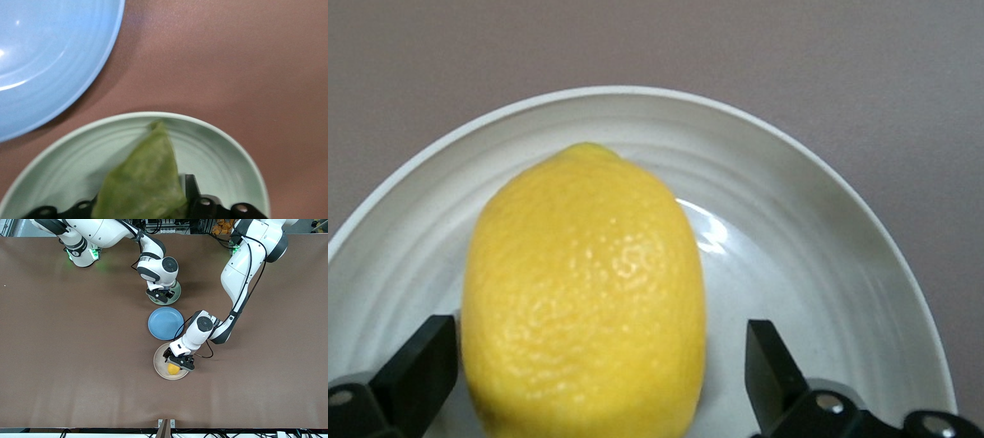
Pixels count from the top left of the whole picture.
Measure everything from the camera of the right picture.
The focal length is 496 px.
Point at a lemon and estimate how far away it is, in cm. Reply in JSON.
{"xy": [584, 293], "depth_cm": 10.3}
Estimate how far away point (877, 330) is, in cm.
16.5
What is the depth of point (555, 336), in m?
0.10
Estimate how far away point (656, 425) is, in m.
0.10
